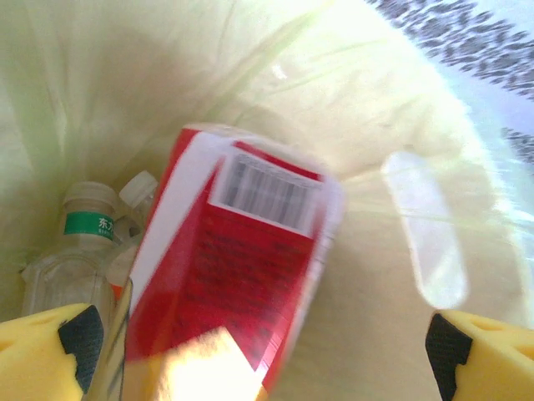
Prompt: If a tape measure were stretched from the green label at (84, 223) to the red-labelled bottle at (243, 276), which way would it unroll in the image, right or left?
Response: right

Prompt: From this camera angle, which side of the red-labelled bottle at (243, 276) should you search to find the green label at (84, 223): right or left?
Response: left

Prompt: If depth is the z coordinate along the optical axis, pointing away from the lens, is the depth of the green label at (84, 223) higher than that of the red-labelled bottle at (243, 276)?
Response: yes

